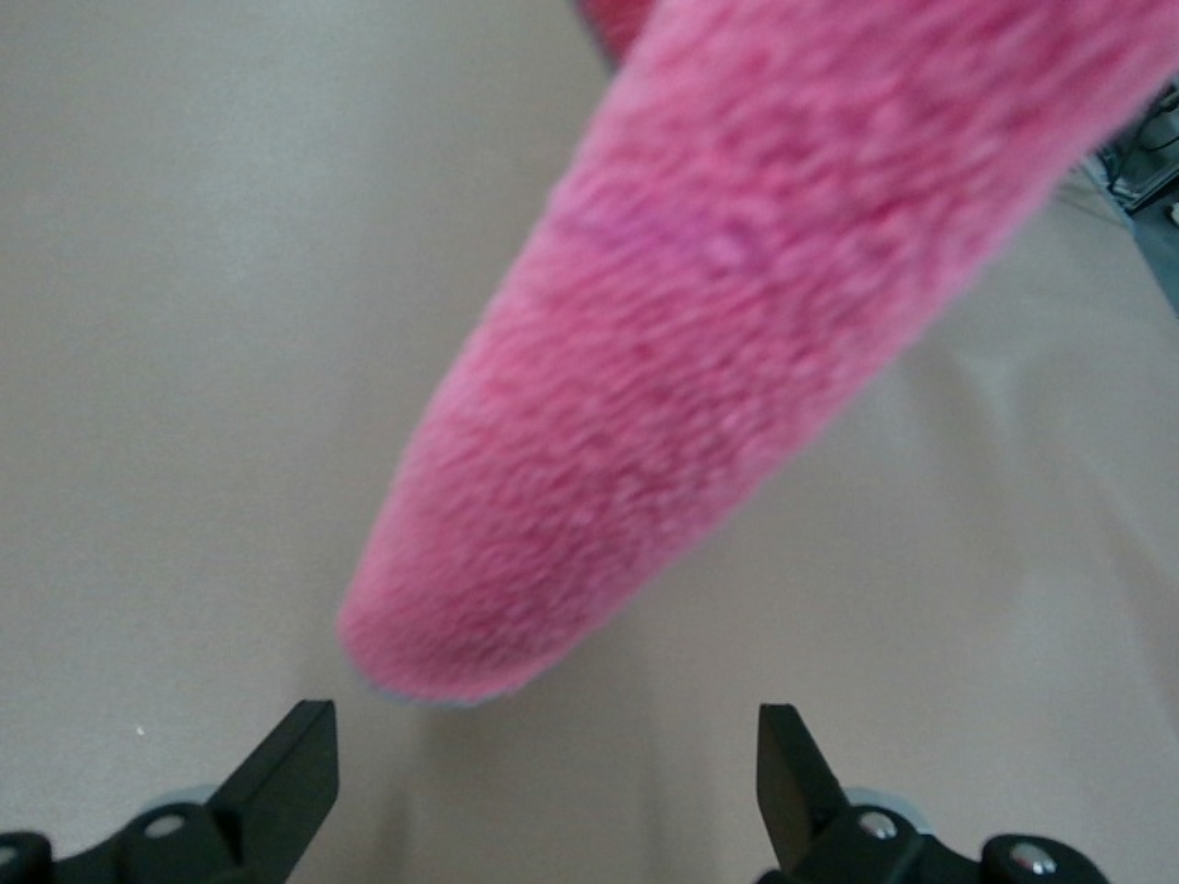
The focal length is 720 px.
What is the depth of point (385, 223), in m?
0.375
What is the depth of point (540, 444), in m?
0.145
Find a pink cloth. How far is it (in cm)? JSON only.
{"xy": [800, 170], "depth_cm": 11.3}
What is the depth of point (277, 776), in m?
0.123
